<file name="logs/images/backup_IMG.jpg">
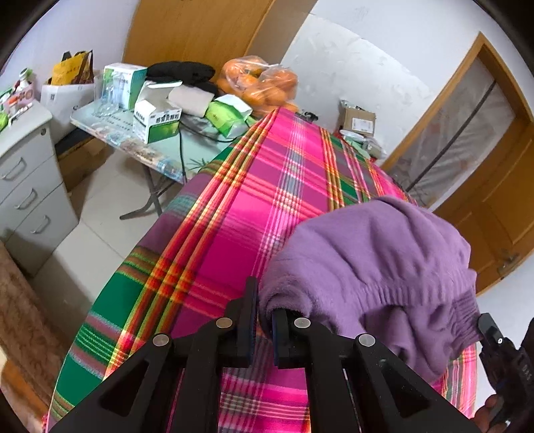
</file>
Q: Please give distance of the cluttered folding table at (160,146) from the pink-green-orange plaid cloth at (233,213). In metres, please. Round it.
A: Roughly 0.31 metres
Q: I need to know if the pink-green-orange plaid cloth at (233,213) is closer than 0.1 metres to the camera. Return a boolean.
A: False
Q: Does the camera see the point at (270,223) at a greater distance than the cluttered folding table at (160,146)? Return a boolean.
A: False
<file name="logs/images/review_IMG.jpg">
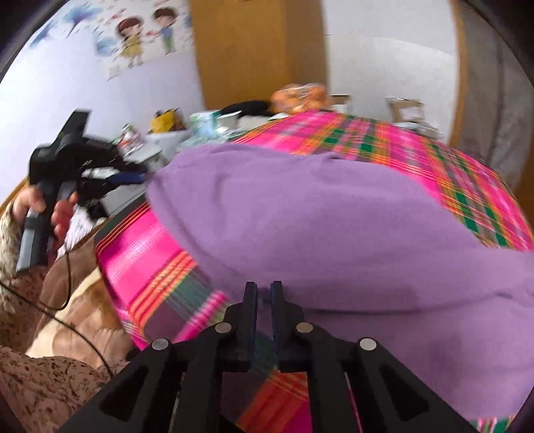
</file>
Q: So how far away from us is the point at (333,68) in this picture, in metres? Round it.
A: Roughly 1.07 metres
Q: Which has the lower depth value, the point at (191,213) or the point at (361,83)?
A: The point at (191,213)
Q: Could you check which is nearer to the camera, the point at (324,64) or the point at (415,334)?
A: The point at (415,334)
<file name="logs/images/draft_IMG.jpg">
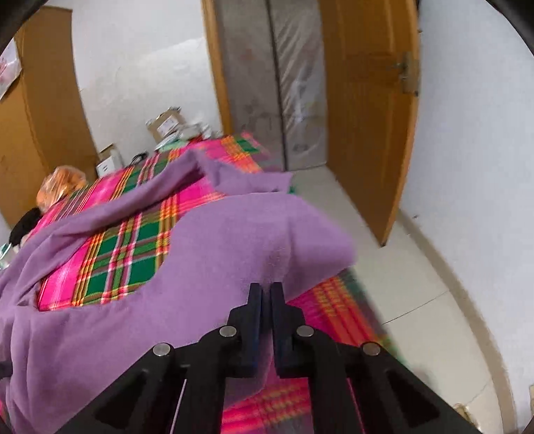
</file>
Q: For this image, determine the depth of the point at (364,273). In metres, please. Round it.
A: Roughly 0.97 metres
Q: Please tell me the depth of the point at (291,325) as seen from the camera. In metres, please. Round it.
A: Roughly 0.07 metres
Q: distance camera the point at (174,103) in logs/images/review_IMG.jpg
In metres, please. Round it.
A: Roughly 1.18 metres
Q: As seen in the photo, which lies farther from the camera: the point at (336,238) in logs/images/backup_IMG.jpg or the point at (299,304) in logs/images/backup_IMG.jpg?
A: The point at (336,238) in logs/images/backup_IMG.jpg
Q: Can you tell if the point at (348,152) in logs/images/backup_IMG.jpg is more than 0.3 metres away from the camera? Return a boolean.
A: True
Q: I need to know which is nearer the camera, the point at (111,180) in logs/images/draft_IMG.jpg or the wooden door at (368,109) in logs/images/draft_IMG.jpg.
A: The point at (111,180) in logs/images/draft_IMG.jpg
